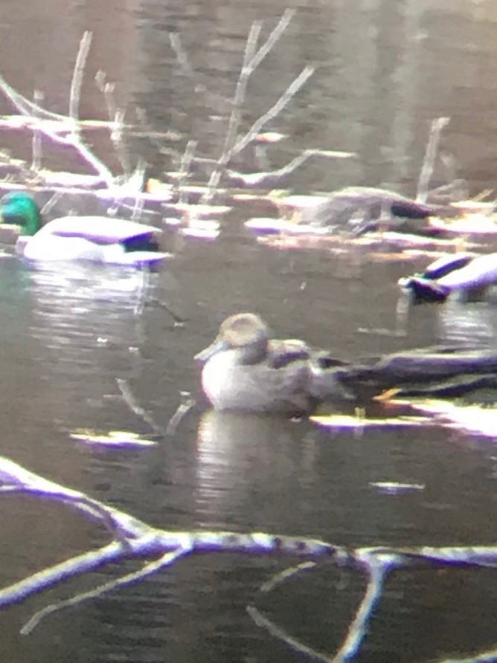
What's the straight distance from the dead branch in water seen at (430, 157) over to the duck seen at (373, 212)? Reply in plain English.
Straight-line distance, the dead branch in water seen at (430, 157) to the duck seen at (373, 212): 0.2 m.
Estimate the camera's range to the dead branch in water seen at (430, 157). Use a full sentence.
The dead branch in water seen at (430, 157) lies at roughly 3.5 m from the camera.
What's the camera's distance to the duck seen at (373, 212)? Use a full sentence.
The camera is separated from the duck seen at (373, 212) by 3.5 m.
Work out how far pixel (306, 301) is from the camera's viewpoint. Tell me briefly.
From the lens, pixel (306, 301) is about 3.4 m away.
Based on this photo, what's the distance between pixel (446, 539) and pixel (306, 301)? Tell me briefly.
Going straight from pixel (446, 539) to pixel (306, 301) covers 0.6 m.
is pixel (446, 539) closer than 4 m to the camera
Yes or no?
yes
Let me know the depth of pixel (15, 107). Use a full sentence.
In this image, the depth of pixel (15, 107) is roughly 3.5 m.
